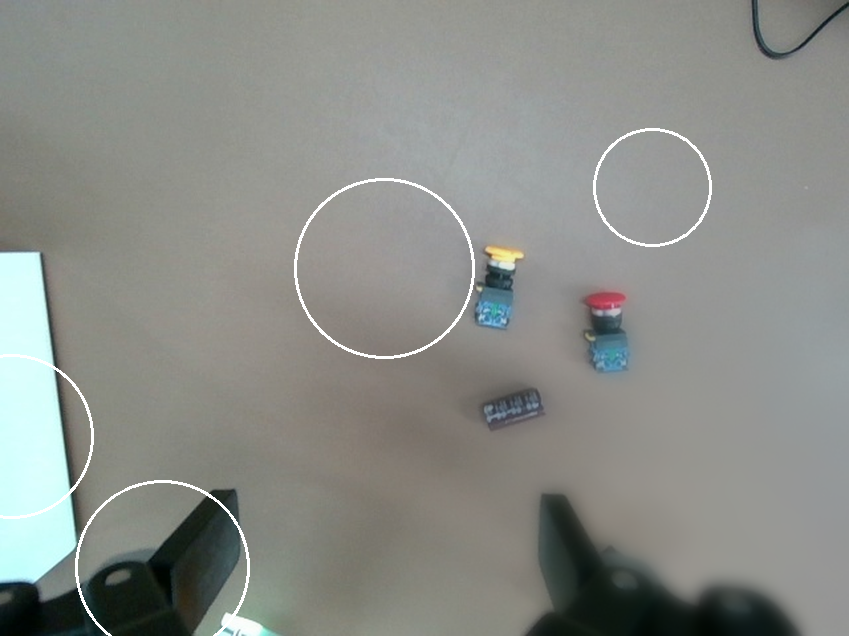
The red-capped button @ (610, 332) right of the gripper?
Yep.

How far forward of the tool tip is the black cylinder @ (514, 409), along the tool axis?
36.3 cm.

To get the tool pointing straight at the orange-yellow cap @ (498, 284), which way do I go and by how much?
Right by 8.4 cm, up by 5.5 cm.

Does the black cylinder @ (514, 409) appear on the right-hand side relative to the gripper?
Yep.

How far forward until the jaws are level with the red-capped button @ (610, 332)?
34.8 cm.

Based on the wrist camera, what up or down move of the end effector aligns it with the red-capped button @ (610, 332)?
Up by 0.6 cm.

